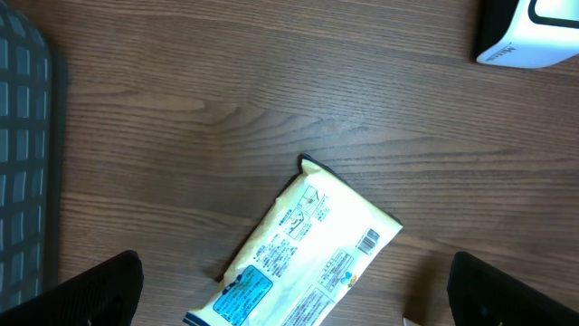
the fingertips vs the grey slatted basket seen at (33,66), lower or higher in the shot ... lower
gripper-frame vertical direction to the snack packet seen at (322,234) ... down
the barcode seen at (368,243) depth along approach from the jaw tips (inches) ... 6.7
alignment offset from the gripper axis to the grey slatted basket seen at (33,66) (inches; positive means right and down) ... [-8.9, -1.4]
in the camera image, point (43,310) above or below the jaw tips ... below
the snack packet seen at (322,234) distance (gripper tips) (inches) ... 9.0
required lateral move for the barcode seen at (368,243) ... right
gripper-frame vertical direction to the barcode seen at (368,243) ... down
